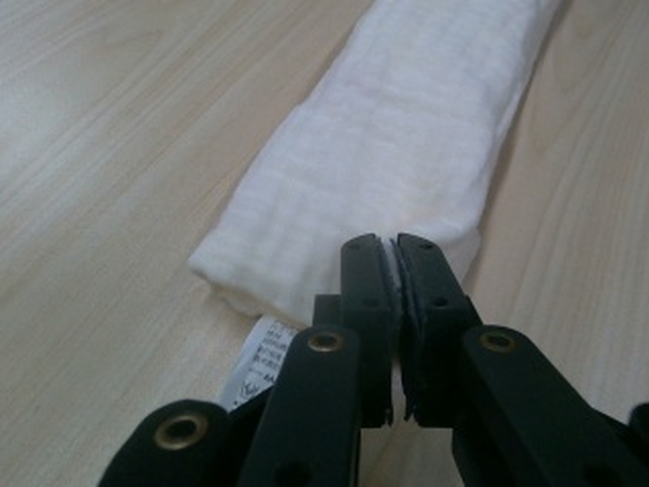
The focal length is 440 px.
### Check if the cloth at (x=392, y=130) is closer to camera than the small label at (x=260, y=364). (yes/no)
No.

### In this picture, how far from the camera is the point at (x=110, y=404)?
11.7 cm.

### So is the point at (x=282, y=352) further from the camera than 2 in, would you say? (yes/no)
Yes.

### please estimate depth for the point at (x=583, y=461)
4.7 cm.

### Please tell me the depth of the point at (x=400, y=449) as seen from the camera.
11.3 cm.

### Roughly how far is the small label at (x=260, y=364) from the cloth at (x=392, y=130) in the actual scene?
9.4 cm.

